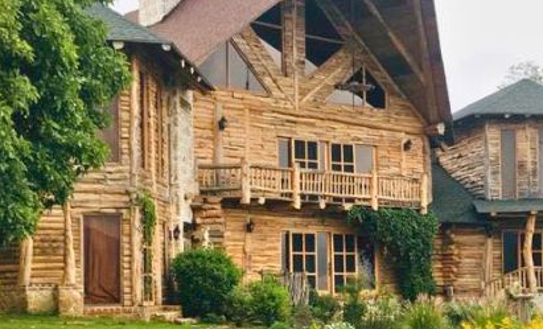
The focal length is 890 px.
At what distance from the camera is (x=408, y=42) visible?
2917cm

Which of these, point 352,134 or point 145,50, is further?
point 352,134

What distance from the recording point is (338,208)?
27.4 meters

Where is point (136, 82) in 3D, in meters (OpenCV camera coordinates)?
(-3.22, -1.97, 21.84)

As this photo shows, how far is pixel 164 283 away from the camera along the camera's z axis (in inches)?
913

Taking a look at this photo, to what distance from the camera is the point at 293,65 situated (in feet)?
91.4

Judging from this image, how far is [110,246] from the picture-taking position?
2159cm

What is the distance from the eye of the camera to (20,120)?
1485cm

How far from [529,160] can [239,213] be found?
36.0ft

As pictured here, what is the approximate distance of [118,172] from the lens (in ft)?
71.1

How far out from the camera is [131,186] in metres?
21.7

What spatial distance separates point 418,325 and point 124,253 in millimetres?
7198

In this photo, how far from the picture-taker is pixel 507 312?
20.2m

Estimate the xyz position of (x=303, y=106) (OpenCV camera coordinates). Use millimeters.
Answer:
(1011, -1828, 28036)

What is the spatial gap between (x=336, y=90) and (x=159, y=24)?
6.75m

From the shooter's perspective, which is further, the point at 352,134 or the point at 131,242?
the point at 352,134

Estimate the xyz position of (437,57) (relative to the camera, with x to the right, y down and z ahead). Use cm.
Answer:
(546, -352, 2890)

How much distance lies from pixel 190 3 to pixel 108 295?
1285 centimetres

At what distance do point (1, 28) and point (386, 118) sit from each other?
1851 centimetres

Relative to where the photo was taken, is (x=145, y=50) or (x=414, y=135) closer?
(x=145, y=50)

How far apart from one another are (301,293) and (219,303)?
2.73 metres
